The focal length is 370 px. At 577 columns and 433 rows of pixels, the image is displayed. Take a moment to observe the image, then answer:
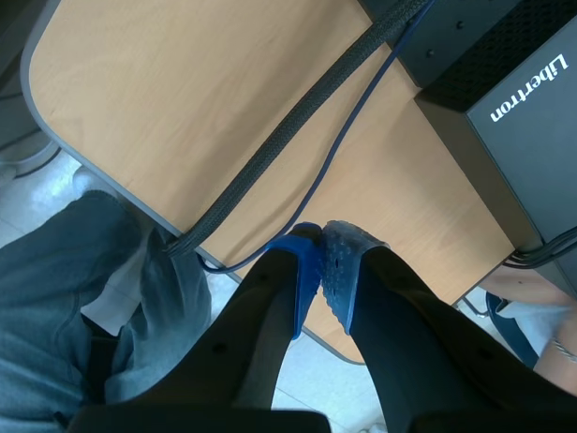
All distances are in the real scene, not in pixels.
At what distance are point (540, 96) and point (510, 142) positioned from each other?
3.5cm

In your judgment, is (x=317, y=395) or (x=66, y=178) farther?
(x=317, y=395)

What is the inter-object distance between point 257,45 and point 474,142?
179 millimetres

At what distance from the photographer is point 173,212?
12.83 inches

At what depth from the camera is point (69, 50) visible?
263 millimetres

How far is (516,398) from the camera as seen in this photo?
56mm

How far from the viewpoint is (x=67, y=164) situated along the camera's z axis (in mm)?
1000

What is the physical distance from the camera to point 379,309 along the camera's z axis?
0.301ft

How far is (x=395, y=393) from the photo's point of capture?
85 millimetres

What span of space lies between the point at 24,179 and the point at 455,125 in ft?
3.637

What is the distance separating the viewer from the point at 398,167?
0.343 meters

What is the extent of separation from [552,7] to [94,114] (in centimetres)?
34.3

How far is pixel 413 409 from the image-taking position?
0.077m

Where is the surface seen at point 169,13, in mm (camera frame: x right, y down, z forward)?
(-85, -145, 263)

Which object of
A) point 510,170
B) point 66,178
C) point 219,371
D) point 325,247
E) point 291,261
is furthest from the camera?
point 66,178

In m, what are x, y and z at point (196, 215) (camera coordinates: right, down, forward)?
(-0.082, -0.001, 0.330)

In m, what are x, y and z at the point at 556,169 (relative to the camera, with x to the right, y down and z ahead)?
(0.205, -0.036, 0.279)

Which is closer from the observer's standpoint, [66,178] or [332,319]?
[332,319]

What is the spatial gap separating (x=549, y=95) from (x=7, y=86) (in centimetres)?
63.7

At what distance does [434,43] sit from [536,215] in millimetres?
161

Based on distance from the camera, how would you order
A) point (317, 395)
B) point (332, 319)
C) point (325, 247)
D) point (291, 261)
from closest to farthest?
1. point (291, 261)
2. point (325, 247)
3. point (332, 319)
4. point (317, 395)

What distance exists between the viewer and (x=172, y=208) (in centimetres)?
32.5

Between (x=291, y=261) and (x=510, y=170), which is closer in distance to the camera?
(x=291, y=261)
